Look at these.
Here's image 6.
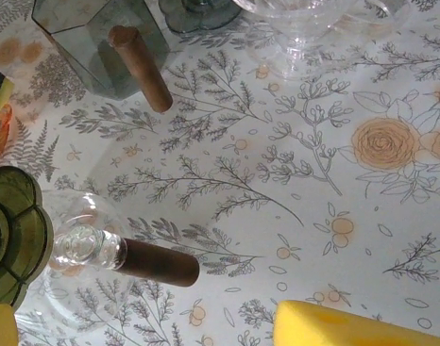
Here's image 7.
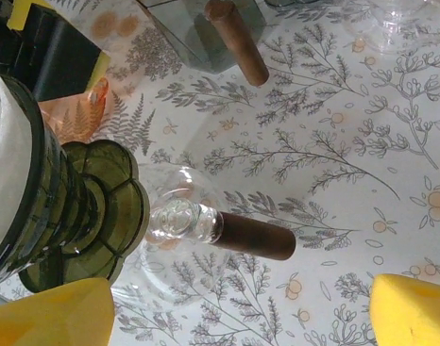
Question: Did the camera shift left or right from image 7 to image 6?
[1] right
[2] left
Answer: [1]

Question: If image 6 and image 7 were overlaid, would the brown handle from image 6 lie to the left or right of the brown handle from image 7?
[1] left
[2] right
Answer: [1]

